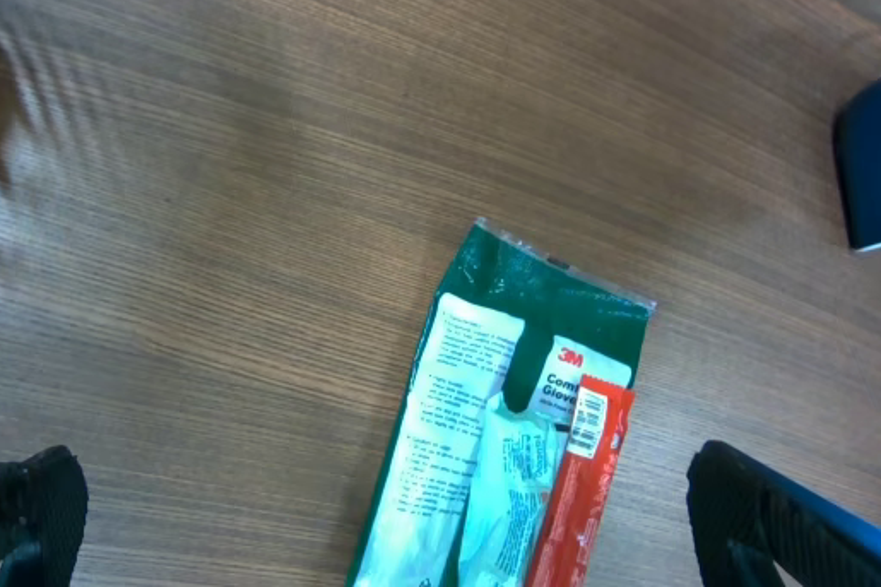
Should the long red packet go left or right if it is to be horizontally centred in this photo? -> Left
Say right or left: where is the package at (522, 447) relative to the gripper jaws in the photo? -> Right
